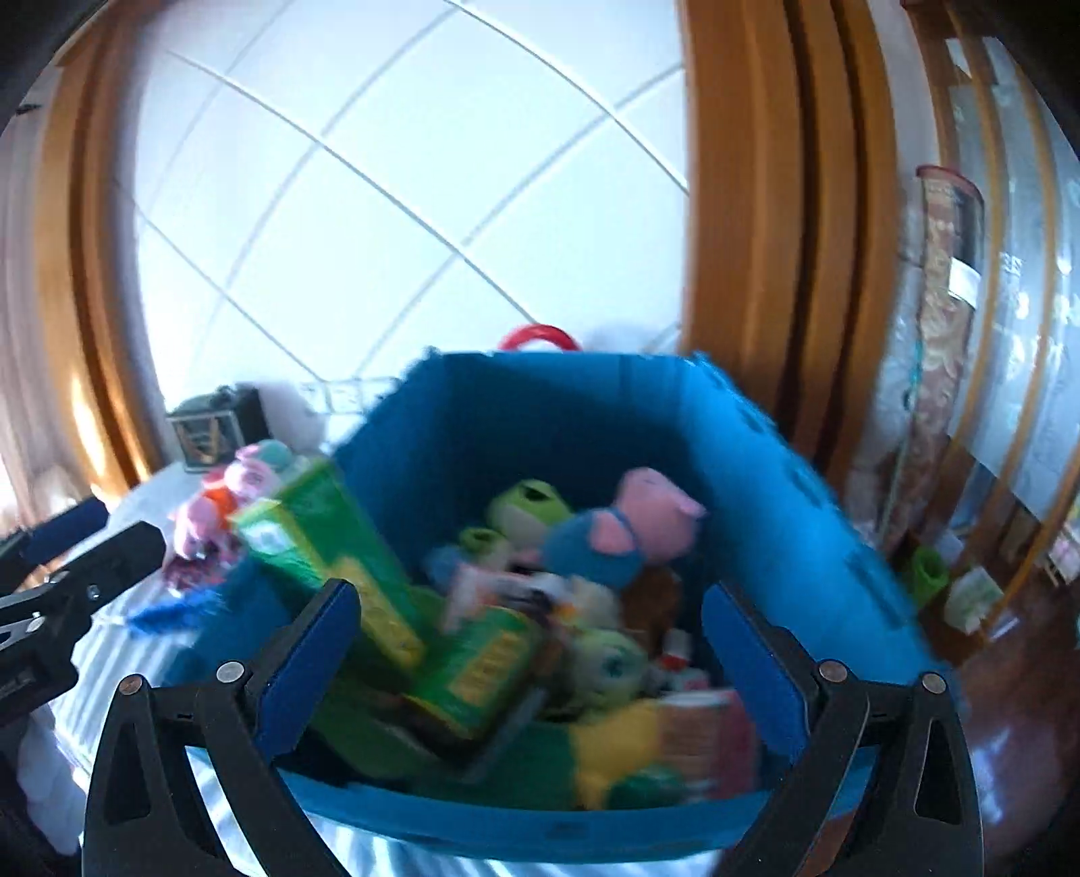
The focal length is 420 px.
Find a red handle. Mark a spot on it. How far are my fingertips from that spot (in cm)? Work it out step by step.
Where the fingertips would meet: pixel (535, 575), depth ≈ 12.9 cm
Red handle: pixel (541, 336), depth ≈ 70.4 cm
Ahead = object depth − fingertip depth = 70.4 − 12.9 = 57.5 cm
Right of the fingertips ≈ 1.5 cm
Down from the fingertips ≈ -25.3 cm
Straight-line distance = √(ahead² + right² + down²) = √(57.5² + 1.5² + (-25.3)²) = 62.8 cm
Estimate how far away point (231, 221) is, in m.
0.65
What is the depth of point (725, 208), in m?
0.58
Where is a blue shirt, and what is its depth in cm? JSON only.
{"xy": [583, 549], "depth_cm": 39.6}
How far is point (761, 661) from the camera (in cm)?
7.5
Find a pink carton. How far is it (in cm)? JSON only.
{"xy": [709, 732], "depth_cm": 21.8}
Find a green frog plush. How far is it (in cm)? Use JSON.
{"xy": [530, 506], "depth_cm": 49.7}
